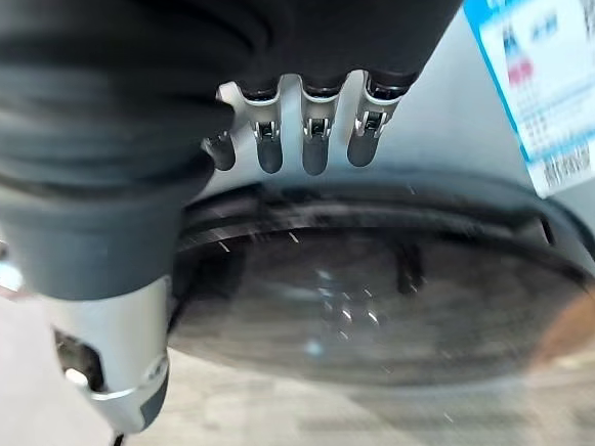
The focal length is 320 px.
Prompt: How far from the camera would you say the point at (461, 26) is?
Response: 151mm

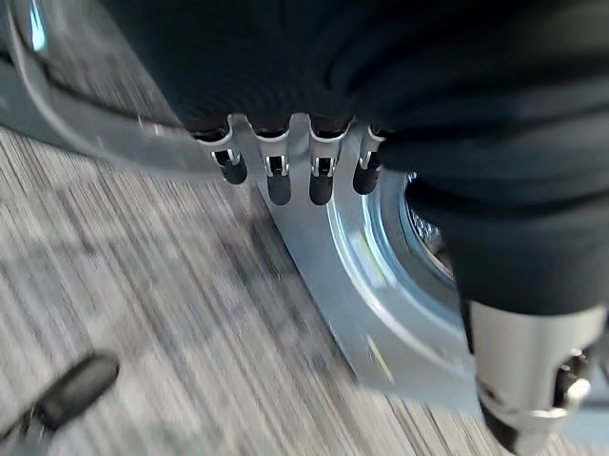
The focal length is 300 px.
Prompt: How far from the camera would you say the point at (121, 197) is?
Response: 576mm

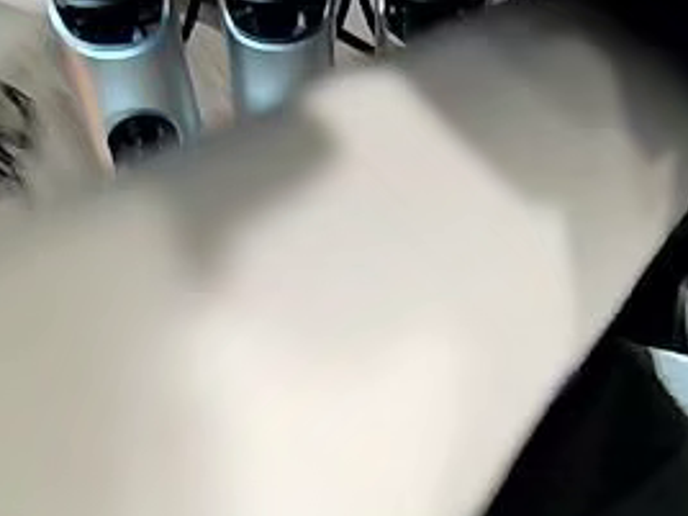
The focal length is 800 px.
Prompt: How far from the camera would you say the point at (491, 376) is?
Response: 63mm

